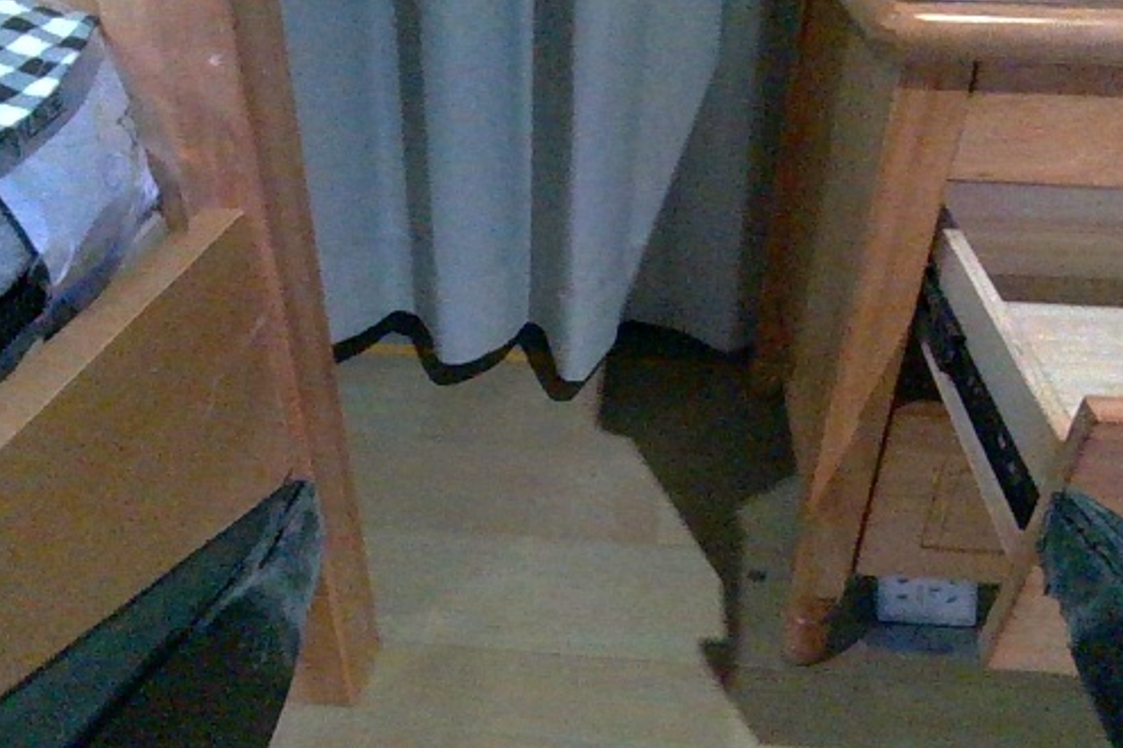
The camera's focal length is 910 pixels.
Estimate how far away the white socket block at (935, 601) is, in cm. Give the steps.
Real size ≈ 7.9 cm
Edges: (876, 598), (975, 604)
Apparent size = √((975 − 876)² + (604 − 598)²) = 99 px
Depth = focal length × real size / apparent size = 910 × 7.9 / 99 = 72.6 cm
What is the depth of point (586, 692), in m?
0.670
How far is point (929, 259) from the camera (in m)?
0.516
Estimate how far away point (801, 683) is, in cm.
67.6
